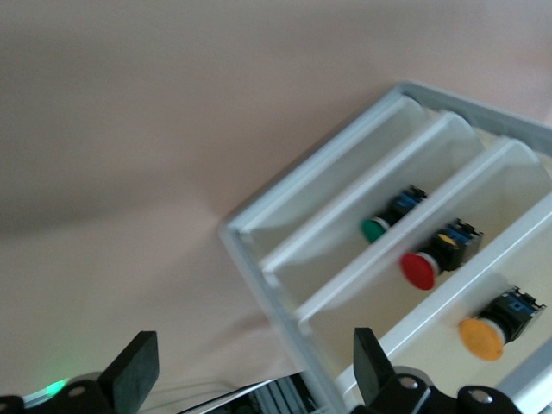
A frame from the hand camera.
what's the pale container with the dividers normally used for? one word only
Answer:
storage
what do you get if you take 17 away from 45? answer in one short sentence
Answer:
taking 17 away from 45 leaves 28.
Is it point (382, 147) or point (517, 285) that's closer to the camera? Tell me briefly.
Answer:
The nearer to the camera, of point (382, 147) and point (517, 285), is point (517, 285).
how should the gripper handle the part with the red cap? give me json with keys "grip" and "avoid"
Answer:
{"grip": "hold it gently by the sides of the black body", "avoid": "pushing down on the red cap or hitting the dividers"}
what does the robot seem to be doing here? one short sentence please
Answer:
it looks like it's picking or sorting small parts in a divided tray.
